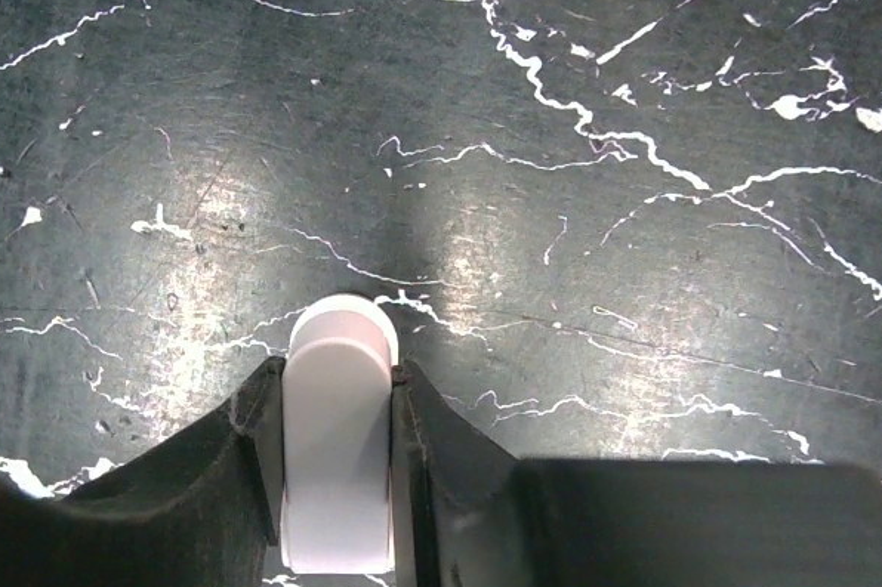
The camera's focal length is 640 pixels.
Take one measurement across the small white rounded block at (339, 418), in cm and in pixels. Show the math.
True span ~ 6.1 cm
Edge pixels: (338, 573), (341, 295)
Span in pixels = sqrt((341 - 338)**2 + (573 - 295)**2) = 278 px
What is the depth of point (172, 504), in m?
0.064
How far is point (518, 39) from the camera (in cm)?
16.1
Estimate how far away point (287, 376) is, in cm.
12.7
